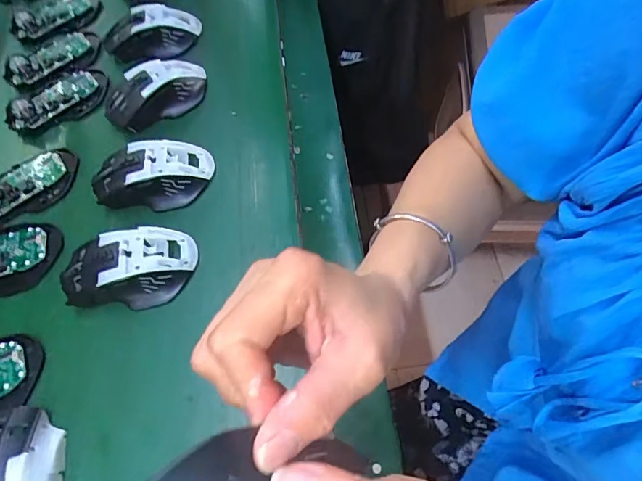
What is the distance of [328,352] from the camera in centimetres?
19.2

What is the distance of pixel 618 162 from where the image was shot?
22.4 cm

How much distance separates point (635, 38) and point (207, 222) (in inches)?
13.64

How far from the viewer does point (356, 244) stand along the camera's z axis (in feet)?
1.35

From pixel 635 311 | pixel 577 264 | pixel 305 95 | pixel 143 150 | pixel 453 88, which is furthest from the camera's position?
pixel 453 88

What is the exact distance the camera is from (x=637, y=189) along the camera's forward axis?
22.2cm

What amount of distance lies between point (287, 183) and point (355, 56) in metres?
0.33

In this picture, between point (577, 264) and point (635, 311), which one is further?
point (577, 264)

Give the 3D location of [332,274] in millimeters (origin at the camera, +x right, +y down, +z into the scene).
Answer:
(5, 15, 204)

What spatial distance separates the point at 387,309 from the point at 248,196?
0.27 metres

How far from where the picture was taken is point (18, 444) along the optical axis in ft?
1.10

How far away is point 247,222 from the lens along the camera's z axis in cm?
44.6

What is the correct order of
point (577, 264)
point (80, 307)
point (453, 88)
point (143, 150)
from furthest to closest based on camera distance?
point (453, 88) > point (143, 150) > point (80, 307) > point (577, 264)

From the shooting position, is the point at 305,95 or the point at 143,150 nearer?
the point at 143,150

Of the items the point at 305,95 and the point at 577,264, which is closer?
the point at 577,264

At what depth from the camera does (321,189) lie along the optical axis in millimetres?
444

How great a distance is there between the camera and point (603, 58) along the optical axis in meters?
0.24

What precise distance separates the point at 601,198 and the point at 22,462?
40.4 centimetres

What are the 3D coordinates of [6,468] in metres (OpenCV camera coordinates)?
(-0.217, 0.157, 0.321)

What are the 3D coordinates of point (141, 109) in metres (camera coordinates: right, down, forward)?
(-0.190, -0.139, 0.493)

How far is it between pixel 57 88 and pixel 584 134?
541 millimetres

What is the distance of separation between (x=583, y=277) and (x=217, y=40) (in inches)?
19.71

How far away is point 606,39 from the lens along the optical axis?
241 mm
